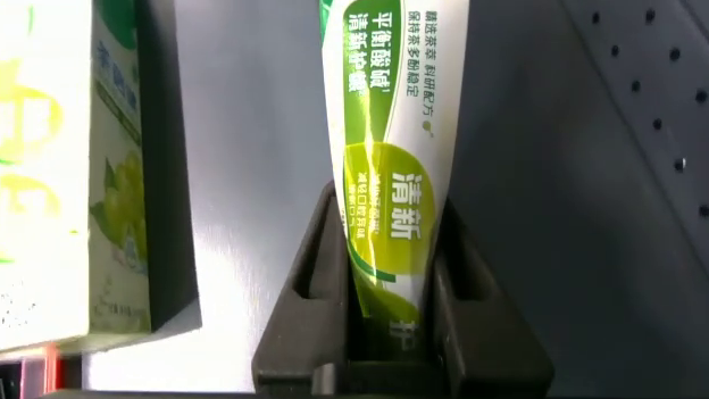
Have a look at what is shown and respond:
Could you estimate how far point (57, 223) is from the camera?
113 mm

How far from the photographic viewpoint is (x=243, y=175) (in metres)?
0.180

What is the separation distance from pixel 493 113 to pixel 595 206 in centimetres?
7.2

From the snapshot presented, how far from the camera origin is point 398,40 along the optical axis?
8.8 cm

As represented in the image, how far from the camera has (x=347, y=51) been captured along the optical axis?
0.299ft

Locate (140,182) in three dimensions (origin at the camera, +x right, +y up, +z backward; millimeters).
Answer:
(-97, 8, -168)

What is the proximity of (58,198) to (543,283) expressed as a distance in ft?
0.647

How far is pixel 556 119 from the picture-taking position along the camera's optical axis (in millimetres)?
213

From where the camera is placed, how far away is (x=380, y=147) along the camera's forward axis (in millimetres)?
88

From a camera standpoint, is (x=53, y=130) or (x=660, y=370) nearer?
(x=53, y=130)

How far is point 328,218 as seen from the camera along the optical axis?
0.107 m

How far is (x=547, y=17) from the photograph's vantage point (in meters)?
0.240

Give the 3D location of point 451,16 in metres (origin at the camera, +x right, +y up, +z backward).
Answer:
(0.023, 0.044, -0.091)

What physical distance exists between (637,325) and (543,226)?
0.061m

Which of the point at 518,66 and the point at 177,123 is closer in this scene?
the point at 177,123

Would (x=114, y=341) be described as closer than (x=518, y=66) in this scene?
Yes

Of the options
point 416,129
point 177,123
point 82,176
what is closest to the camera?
point 416,129

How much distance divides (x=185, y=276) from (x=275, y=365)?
0.357 ft

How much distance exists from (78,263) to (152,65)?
126 millimetres

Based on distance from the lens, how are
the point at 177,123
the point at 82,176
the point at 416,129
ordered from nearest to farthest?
1. the point at 416,129
2. the point at 82,176
3. the point at 177,123

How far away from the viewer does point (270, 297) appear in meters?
0.161

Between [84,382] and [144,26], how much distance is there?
0.176 metres

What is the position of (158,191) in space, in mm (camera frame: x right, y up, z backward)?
(-91, 4, -173)
